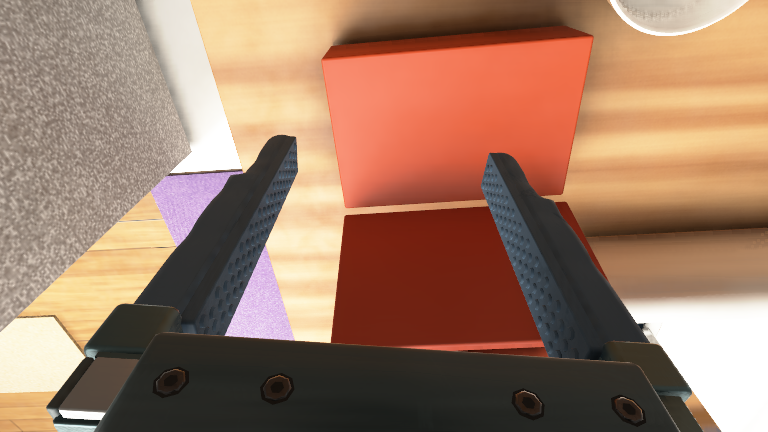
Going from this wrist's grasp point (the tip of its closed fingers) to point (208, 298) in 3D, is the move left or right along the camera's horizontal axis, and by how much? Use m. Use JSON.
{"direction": "left", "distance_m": 0.041}

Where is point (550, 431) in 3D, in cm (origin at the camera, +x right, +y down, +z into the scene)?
(2.3, 3.0, 5.4)

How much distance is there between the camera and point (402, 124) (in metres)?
0.282

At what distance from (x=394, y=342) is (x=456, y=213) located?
121 mm

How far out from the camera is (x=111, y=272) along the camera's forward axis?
158.4 cm

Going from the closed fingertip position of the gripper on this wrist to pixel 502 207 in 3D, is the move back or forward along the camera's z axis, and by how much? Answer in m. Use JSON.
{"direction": "back", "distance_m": 0.028}

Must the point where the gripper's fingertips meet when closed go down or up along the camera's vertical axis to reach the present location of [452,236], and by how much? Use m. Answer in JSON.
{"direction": "down", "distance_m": 0.039}

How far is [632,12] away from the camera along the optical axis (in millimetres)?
259

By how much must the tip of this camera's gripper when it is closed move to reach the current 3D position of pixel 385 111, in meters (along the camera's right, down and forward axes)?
(-0.002, -0.052, 0.111)

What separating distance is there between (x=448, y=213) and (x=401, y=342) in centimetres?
11.7

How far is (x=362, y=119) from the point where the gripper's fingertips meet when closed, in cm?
12.5

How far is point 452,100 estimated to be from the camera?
27.2 centimetres

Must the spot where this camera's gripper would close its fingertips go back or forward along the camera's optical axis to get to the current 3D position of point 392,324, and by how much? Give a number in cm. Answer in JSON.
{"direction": "forward", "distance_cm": 7.2}

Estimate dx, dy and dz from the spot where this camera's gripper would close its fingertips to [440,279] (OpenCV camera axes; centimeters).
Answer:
(3.5, 6.7, 9.4)

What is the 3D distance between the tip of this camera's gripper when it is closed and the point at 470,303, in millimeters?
123

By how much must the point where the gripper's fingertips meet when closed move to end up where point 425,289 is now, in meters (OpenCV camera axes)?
(0.024, 0.072, 0.089)

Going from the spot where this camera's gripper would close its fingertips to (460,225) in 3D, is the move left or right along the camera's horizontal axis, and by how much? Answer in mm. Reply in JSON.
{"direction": "right", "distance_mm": 56}

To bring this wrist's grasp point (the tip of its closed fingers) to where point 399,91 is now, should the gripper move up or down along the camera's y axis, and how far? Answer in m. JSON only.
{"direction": "up", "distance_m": 0.064}

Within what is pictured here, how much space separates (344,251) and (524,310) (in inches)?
5.13

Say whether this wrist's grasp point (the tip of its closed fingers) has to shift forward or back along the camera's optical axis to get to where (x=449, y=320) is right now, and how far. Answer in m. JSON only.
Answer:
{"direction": "forward", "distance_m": 0.071}
